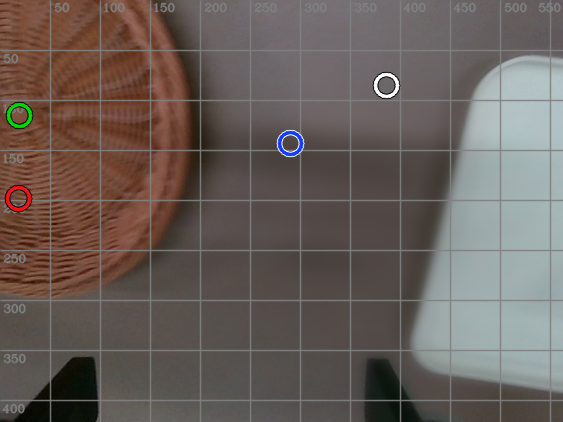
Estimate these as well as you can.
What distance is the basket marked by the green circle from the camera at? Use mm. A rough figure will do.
About 364 millimeters from the camera.
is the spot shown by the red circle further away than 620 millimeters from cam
No.
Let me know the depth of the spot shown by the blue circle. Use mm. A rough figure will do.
It's about 360 millimeters away.
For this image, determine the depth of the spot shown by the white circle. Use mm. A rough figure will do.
Estimated at 340 millimeters.
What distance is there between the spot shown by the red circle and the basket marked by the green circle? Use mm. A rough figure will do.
Just about 72 millimeters.
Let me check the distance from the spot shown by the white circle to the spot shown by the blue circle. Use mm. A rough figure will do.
Approximately 84 millimeters.
